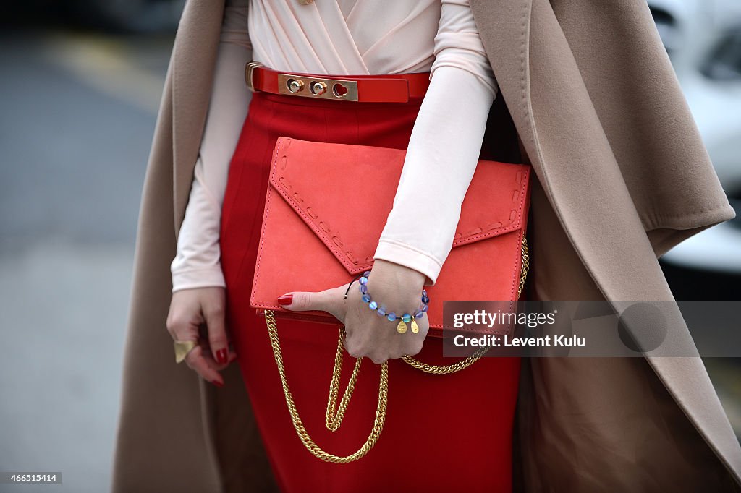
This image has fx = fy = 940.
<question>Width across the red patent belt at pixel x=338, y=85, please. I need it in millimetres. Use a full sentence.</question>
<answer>In reality, the red patent belt at pixel x=338, y=85 is 25 mm wide.</answer>
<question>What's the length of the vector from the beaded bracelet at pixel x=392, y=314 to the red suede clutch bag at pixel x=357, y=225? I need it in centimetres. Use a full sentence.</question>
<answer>A straight line from the beaded bracelet at pixel x=392, y=314 to the red suede clutch bag at pixel x=357, y=225 would be 11.1 cm long.</answer>
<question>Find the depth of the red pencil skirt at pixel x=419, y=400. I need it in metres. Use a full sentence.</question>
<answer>The red pencil skirt at pixel x=419, y=400 lies at roughly 1.025 m from the camera.</answer>
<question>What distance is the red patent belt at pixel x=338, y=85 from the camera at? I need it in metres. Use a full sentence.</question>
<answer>The distance between the lens and the red patent belt at pixel x=338, y=85 is 1.001 m.</answer>
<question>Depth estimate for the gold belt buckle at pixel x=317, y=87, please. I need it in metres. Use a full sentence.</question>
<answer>The distance between the lens and the gold belt buckle at pixel x=317, y=87 is 1.012 m.</answer>
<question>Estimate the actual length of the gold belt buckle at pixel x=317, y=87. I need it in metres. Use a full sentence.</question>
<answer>Taking its longest dimension, the gold belt buckle at pixel x=317, y=87 measures about 0.086 m.</answer>
